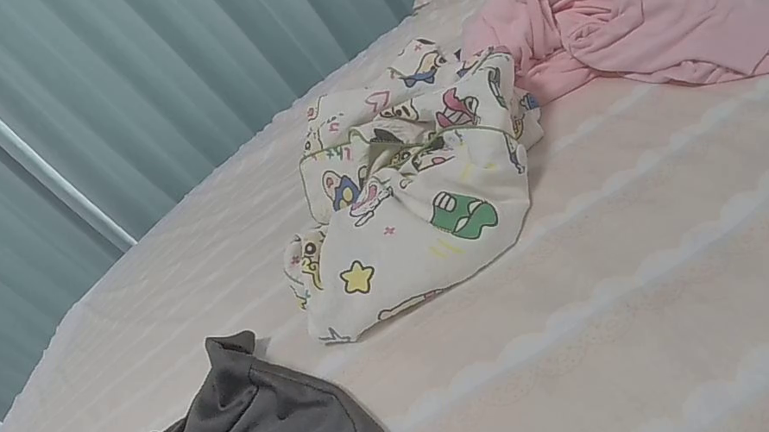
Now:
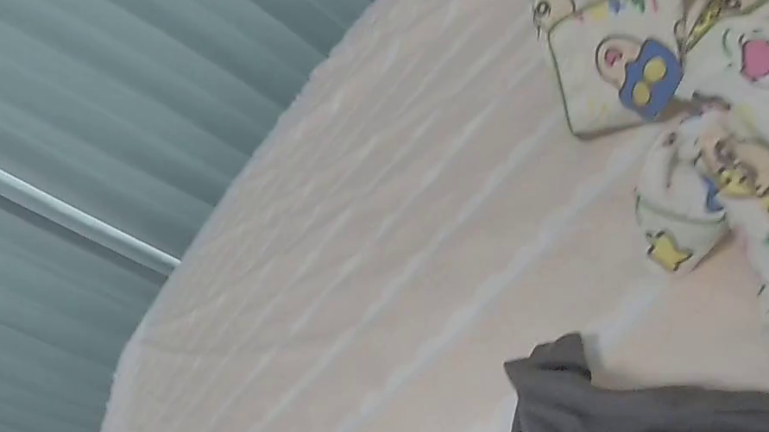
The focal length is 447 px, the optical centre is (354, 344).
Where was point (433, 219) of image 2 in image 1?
[256, 259]
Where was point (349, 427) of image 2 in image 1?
[166, 374]
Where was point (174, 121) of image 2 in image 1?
[162, 124]
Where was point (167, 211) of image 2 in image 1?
[137, 197]
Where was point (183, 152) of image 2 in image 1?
[163, 152]
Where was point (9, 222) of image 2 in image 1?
[1, 171]
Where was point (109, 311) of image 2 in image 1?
[67, 272]
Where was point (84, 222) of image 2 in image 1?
[65, 189]
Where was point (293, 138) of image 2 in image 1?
[236, 171]
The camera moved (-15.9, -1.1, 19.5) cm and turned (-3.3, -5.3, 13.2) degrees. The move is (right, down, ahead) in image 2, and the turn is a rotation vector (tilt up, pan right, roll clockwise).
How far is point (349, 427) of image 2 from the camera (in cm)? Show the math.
In image 1: (166, 374)
Lens distortion: too large to triangulate
Depth by eye ≈ 32.8 cm
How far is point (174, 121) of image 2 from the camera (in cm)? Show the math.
In image 1: (162, 124)
Lens distortion: too large to triangulate
Depth by eye ≈ 121.4 cm
